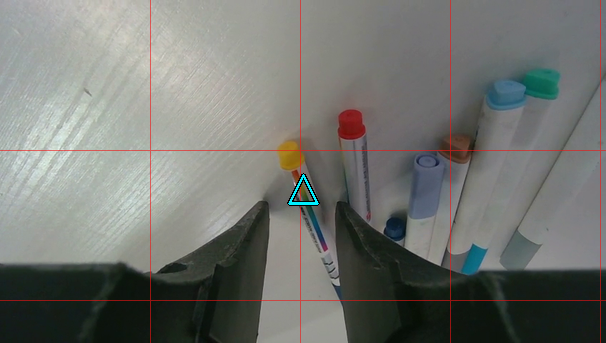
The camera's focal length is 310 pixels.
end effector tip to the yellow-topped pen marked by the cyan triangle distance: 18 mm
